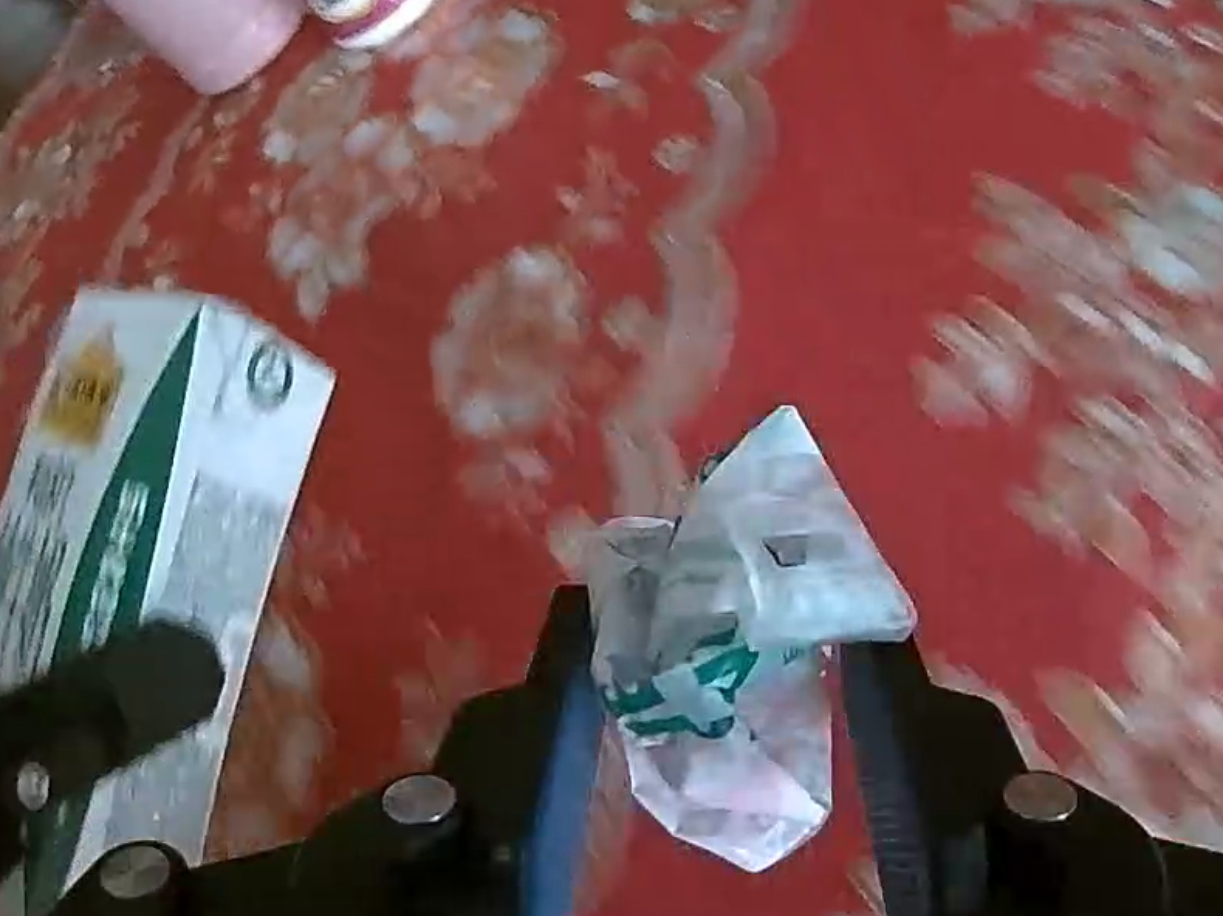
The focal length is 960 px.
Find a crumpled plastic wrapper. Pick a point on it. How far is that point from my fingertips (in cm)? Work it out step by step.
Where the fingertips would meet: at (715, 642), depth ≈ 12.9 cm
Crumpled plastic wrapper: at (729, 638), depth ≈ 9.4 cm
Forward = object depth − fingertip depth = 9.4 − 12.9 = -3.5 cm
Right of the fingertips ≈ 0.1 cm
Down from the fingertips ≈ -1.0 cm
Distance = √(forward² + right² + down²) = √((-3.5)² + 0.1² + (-1.0)²) = 3.6 cm
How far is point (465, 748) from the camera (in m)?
0.09
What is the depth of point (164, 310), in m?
0.13
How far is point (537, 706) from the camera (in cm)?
9.2
